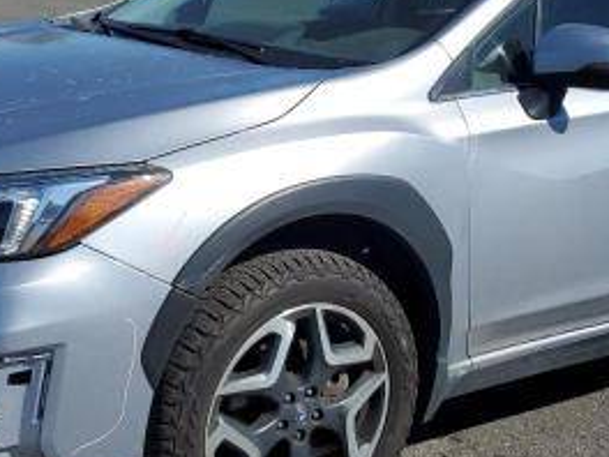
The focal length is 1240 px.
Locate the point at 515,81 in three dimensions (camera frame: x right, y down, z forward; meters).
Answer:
(0.62, -0.43, 3.60)

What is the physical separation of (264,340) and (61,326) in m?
0.58

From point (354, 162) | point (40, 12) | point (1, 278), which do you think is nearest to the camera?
point (1, 278)

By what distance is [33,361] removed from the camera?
8.93 ft

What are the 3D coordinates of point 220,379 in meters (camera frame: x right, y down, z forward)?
(-0.20, 0.36, 2.99)

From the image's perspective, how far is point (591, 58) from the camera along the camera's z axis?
136 inches

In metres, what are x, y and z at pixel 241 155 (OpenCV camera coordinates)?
(-0.15, -0.18, 3.00)

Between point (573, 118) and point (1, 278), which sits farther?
point (573, 118)

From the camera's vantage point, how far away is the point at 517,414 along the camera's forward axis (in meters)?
4.41

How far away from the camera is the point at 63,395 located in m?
2.76

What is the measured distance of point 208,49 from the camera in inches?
147

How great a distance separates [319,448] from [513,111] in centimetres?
110

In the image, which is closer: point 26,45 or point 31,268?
point 31,268

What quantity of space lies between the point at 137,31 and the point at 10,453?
5.78 feet

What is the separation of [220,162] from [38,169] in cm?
43

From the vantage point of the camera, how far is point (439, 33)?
11.5 ft

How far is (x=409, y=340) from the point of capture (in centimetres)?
336

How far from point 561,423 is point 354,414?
1.32 meters

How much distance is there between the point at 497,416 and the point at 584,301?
73cm

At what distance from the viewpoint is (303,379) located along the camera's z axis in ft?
10.5

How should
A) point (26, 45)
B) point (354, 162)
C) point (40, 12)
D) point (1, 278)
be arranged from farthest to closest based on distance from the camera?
point (40, 12) > point (26, 45) > point (354, 162) > point (1, 278)

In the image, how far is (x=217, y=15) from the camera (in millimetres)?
4151

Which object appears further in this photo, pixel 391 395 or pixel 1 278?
pixel 391 395
